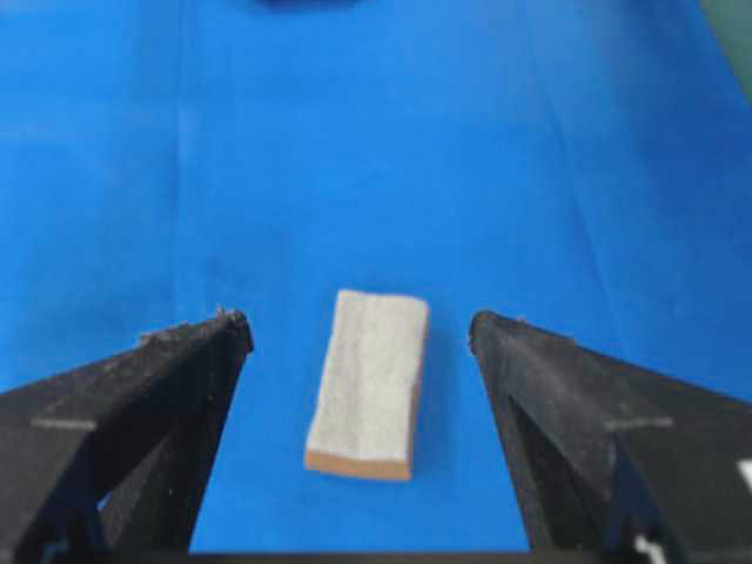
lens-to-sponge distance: 427 mm.
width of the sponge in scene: 55 mm.
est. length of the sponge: 110 mm.
